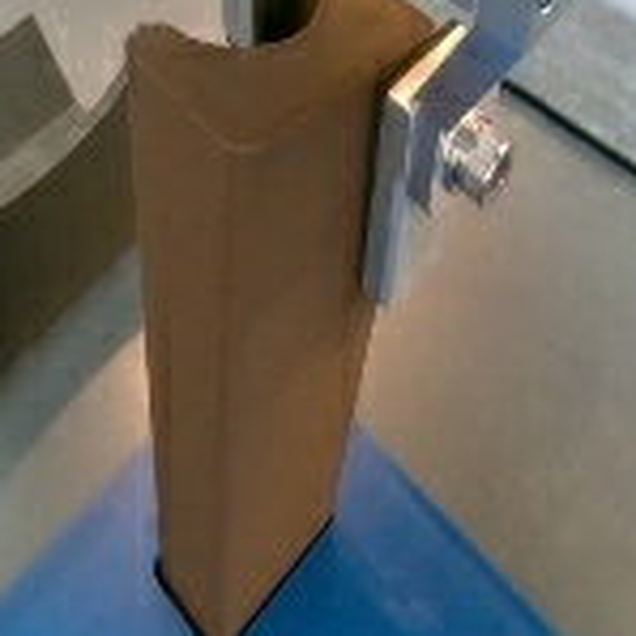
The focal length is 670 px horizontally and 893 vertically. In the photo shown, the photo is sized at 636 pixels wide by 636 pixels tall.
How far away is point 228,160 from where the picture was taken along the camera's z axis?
0.335 ft

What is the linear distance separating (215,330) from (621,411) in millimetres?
227

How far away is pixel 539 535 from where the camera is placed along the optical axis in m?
0.262

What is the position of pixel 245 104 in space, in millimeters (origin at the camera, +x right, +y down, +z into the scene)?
(-12, -25, 107)

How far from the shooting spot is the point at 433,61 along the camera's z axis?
4.66 inches

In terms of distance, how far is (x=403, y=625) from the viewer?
0.636ft

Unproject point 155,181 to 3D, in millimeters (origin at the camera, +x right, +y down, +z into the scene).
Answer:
(-29, -18, 117)

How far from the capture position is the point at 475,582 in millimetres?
201

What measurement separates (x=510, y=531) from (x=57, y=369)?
19.7 centimetres

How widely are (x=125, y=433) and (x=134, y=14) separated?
8.84 inches

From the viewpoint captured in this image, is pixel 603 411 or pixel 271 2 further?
pixel 603 411

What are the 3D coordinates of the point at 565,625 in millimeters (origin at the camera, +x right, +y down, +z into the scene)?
(91, 85, 246)

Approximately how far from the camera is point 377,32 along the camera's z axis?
0.121 meters

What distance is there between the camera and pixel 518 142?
36.7 cm

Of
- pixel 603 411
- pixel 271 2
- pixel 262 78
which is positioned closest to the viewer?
pixel 262 78

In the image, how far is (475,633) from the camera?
19.3 cm

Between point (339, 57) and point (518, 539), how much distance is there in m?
0.191

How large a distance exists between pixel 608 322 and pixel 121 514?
0.227 meters

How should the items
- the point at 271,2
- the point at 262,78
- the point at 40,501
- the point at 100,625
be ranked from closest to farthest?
the point at 262,78, the point at 271,2, the point at 100,625, the point at 40,501

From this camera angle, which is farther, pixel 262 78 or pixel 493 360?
pixel 493 360

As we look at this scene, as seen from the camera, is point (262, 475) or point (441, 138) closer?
point (441, 138)

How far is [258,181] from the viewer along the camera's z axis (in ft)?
0.348

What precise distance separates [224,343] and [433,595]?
0.109 m
